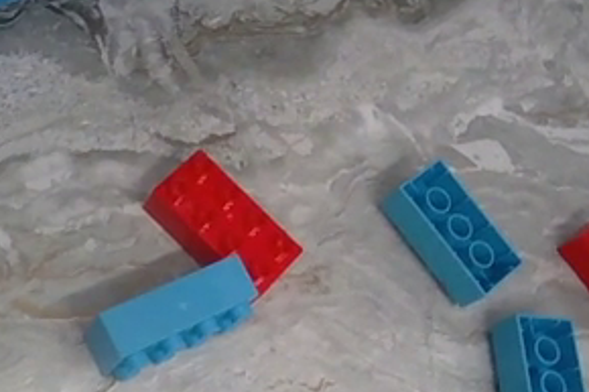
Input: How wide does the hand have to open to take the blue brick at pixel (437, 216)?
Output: about 3.6 centimetres
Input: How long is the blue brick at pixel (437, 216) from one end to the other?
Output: about 6.2 centimetres
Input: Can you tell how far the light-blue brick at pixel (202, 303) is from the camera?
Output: about 30.8 centimetres
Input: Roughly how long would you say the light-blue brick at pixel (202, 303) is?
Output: about 6.8 centimetres
